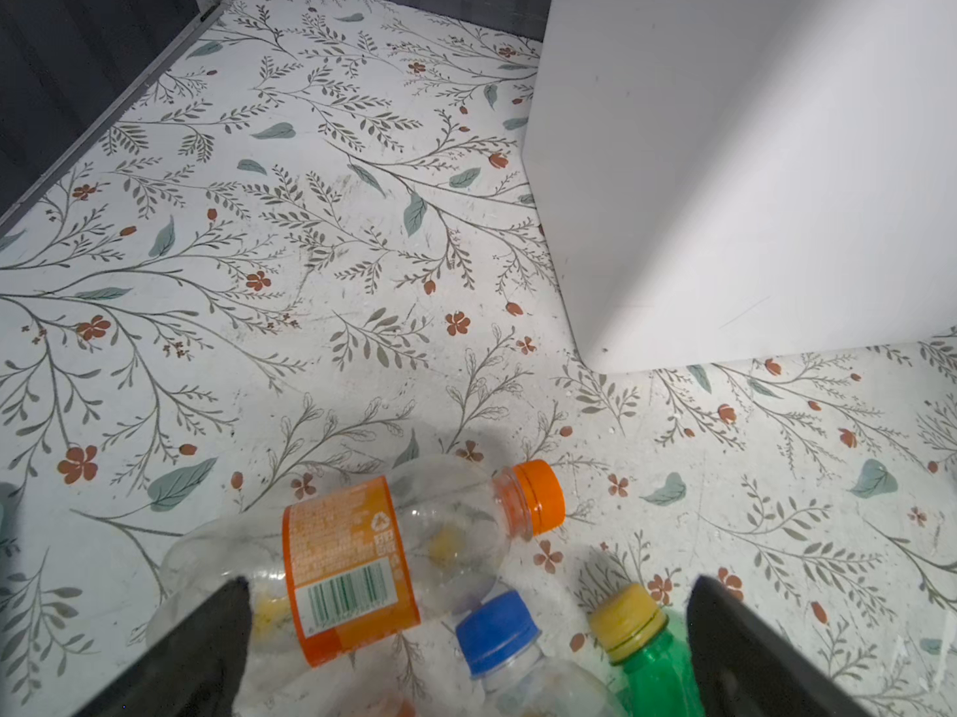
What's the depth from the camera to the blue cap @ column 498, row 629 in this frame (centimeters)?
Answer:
16.9 cm
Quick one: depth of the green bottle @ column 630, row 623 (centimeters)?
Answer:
18.8 cm
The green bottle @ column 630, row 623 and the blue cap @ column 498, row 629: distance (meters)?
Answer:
0.061 m
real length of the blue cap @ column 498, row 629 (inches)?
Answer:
1.1 in
